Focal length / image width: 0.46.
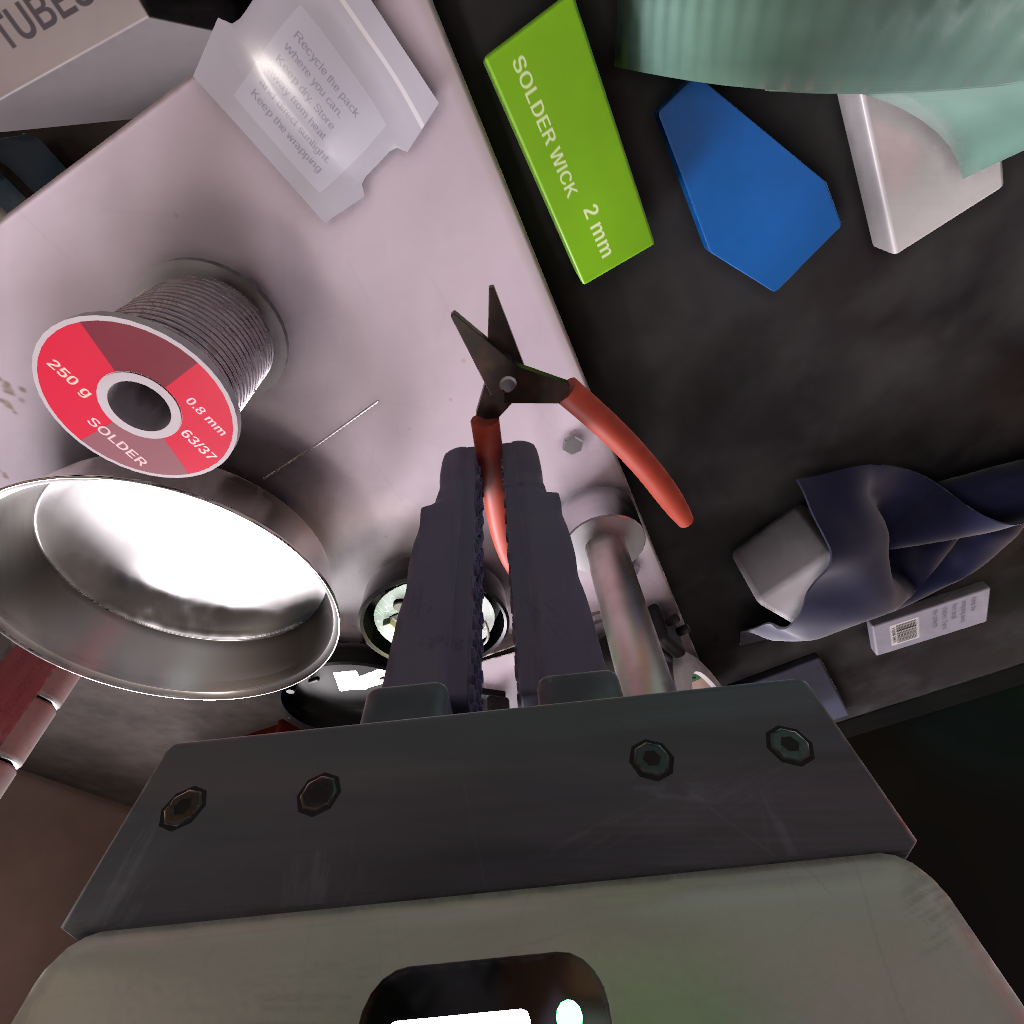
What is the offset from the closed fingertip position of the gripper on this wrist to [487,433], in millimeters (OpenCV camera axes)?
(-1, -9, -17)

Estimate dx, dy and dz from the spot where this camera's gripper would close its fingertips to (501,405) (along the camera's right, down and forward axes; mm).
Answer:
(4, -17, -18)

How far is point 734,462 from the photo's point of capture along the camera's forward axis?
0.26 meters

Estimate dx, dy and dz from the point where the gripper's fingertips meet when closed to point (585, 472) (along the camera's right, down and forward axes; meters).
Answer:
(0.042, -0.004, 0.071)

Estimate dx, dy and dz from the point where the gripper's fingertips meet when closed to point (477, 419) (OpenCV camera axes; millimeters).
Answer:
(-4, -13, -15)

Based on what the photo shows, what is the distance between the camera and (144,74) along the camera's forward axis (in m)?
0.45

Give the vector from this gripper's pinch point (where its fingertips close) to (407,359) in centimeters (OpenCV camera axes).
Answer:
(-3.4, -4.5, 2.9)

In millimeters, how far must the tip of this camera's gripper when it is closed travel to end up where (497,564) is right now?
117

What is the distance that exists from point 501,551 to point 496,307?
0.284ft

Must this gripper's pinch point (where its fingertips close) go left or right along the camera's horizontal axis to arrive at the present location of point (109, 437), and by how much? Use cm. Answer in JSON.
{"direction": "left", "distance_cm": 11.3}

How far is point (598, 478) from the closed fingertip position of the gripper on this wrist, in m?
0.09

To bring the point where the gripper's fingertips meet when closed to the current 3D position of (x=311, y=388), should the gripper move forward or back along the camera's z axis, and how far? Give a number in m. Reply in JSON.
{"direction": "forward", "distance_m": 0.034}

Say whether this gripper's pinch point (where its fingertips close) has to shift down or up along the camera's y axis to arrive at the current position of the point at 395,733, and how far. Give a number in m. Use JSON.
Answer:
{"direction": "down", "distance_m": 0.042}

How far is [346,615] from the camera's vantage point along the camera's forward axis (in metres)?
0.29

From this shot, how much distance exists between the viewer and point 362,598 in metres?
0.29

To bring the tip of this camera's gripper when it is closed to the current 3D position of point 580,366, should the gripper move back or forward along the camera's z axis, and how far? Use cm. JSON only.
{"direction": "forward", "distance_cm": 4.9}

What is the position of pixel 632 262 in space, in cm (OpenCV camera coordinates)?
(4.7, -9.7, 19.3)

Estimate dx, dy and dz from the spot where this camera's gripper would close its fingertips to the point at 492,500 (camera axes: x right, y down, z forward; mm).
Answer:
(0, 11, 0)
